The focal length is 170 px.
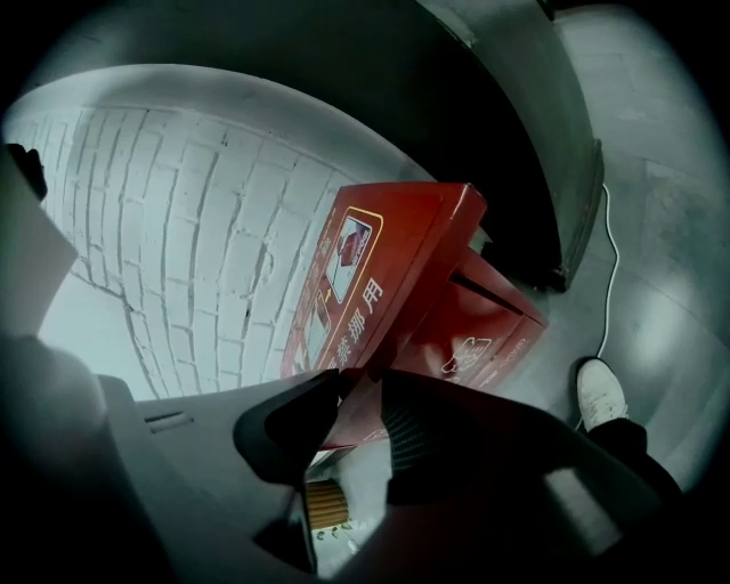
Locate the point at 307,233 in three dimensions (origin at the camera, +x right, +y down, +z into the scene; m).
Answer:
(-0.099, -0.098, 0.283)

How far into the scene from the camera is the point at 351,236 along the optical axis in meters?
0.129

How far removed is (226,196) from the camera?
0.687ft

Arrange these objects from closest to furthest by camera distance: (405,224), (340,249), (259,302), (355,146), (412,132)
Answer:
(405,224), (340,249), (412,132), (355,146), (259,302)

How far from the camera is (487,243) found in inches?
15.88

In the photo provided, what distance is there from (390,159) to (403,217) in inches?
8.93

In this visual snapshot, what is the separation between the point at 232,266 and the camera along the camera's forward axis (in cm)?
26.2

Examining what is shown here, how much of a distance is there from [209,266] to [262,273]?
0.102 meters

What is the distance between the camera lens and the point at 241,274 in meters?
0.274

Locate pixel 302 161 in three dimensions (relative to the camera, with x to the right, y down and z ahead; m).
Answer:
(-0.096, -0.199, 0.223)

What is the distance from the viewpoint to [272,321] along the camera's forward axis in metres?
0.339

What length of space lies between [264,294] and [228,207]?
0.169 meters

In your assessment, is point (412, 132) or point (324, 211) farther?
point (324, 211)

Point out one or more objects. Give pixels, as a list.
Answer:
- white shoe (601, 392)

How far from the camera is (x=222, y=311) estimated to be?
29.1 cm

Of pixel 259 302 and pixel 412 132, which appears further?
pixel 259 302

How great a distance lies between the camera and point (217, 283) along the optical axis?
26.4 centimetres

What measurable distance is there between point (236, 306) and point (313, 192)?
10.23 inches
